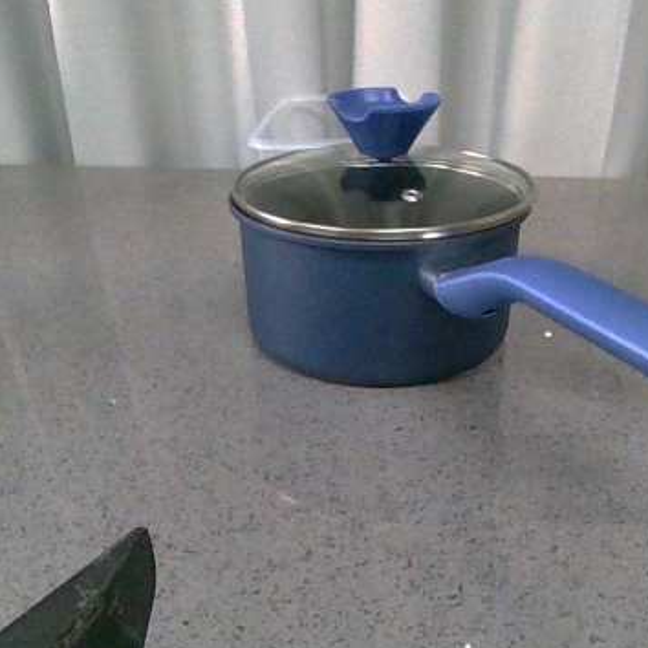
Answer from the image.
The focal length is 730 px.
Input: what sideways move puts the gripper in line with the dark blue saucepan? No need to be exact.
Output: Estimate: 2 cm left.
Input: am i left of the long blue handle
Output: yes
Input: how far ahead along the gripper direction is the long blue handle
No need to be exact.
Output: 15 cm.
Input: How far does the arm still need to advance before the fingertips are even with the dark blue saucepan? No need to be exact.
Output: Around 26 cm to go.
